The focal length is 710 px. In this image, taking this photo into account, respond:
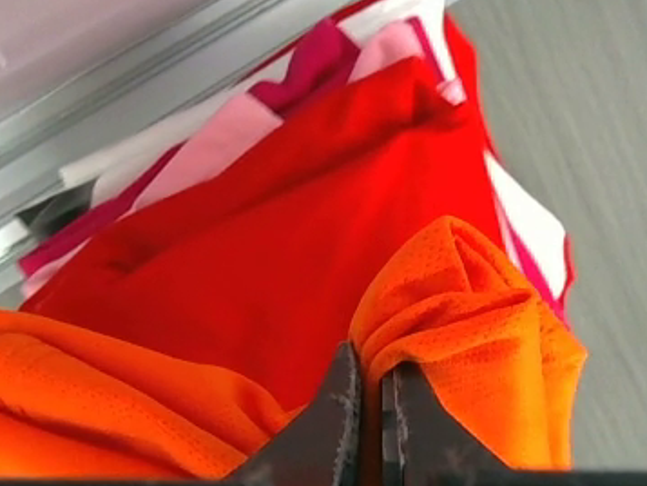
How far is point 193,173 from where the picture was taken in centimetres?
29.2

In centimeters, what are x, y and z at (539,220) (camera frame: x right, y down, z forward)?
(12.8, -1.3, 41.2)

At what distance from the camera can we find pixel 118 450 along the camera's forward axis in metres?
0.18

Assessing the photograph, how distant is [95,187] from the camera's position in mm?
321

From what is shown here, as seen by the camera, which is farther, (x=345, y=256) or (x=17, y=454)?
(x=345, y=256)

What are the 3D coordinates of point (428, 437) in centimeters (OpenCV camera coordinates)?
(1.3, 2.3, 8.4)

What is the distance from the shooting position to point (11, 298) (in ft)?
1.17

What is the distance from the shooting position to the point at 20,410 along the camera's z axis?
7.31 inches

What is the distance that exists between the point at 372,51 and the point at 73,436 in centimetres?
19.5

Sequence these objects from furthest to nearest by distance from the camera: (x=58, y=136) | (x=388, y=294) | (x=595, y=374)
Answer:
(x=595, y=374)
(x=58, y=136)
(x=388, y=294)

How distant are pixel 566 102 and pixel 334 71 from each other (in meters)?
0.21

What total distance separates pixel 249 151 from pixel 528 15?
0.23m

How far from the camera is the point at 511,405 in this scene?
13.6cm

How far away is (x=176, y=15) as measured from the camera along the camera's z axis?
351mm

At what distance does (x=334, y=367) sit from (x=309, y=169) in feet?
0.61

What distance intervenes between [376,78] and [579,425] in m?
0.34

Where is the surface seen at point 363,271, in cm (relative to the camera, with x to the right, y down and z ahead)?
(1.7, 1.2, 29.6)

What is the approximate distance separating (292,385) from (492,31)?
260mm

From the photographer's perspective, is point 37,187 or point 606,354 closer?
point 37,187

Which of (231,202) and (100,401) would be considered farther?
(231,202)

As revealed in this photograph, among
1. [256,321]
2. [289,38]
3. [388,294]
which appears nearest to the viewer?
[388,294]

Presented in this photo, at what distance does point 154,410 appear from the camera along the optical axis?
182mm

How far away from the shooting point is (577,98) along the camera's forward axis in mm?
454
